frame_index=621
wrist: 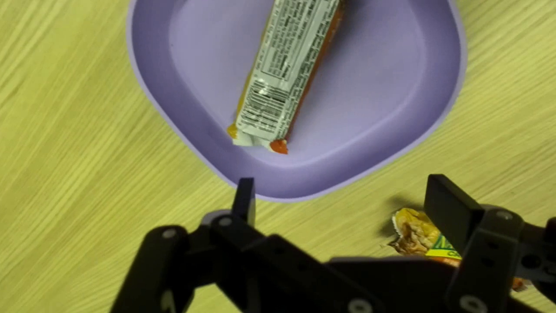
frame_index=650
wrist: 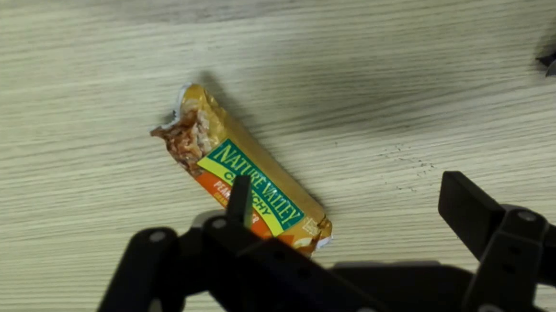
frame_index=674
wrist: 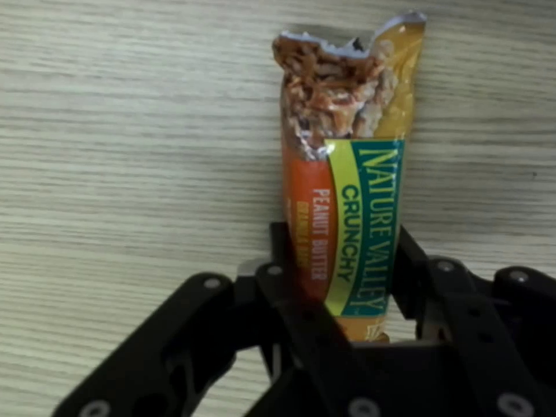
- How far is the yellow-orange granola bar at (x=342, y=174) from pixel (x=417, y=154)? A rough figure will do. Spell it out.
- Fifty millimetres.
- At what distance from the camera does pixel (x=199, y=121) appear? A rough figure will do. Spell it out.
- One hundred sixty-five millimetres.
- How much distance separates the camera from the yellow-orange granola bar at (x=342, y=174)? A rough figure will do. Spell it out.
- One hundred thirty-three millimetres.
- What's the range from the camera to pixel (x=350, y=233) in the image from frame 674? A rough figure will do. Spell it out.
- One hundred forty millimetres.
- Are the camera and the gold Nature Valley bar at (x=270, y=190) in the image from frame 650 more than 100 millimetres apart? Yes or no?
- Yes.
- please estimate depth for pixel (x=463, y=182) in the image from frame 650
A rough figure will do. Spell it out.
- One hundred forty-six millimetres.
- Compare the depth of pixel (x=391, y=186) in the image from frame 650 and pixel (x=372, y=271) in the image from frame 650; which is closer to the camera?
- Pixel (x=372, y=271) in the image from frame 650.
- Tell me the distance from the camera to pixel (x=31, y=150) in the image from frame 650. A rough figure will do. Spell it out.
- Two hundred thirty-seven millimetres.
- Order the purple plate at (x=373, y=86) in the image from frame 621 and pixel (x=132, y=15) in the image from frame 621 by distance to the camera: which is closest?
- Pixel (x=132, y=15) in the image from frame 621.
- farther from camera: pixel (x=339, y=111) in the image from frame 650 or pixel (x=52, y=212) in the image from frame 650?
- Pixel (x=52, y=212) in the image from frame 650.
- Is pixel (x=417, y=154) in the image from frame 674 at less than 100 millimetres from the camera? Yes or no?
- No.
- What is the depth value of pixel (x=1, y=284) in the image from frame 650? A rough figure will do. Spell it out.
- Two hundred ninety-six millimetres.
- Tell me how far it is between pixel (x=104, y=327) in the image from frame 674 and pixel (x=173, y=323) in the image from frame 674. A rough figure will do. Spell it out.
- One hundred twenty-four millimetres.
